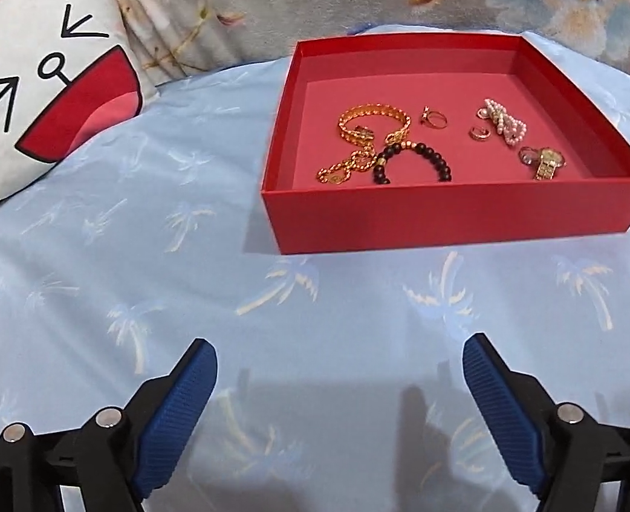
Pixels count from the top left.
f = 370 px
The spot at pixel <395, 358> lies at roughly 6.3 inches from the camera.
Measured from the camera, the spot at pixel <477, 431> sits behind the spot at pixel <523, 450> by 2.5 inches.
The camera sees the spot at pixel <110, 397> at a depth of 6.1 inches.
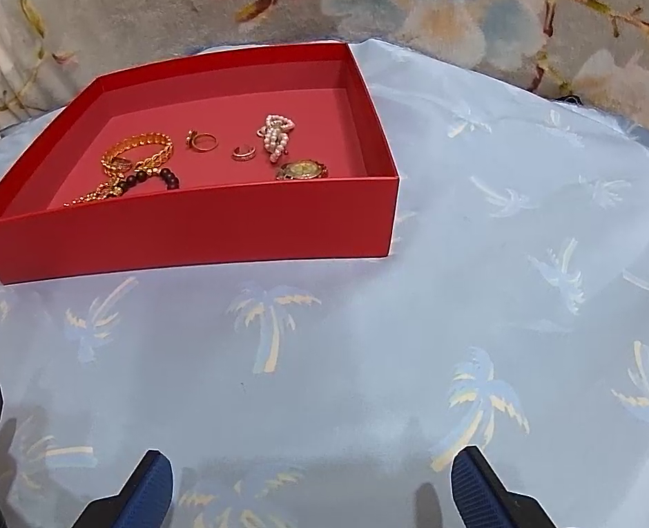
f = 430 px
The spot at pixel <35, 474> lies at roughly 4.7 inches from the camera.
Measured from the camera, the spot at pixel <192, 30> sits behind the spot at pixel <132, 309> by 8.9 inches.
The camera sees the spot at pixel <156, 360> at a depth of 6.6 inches.
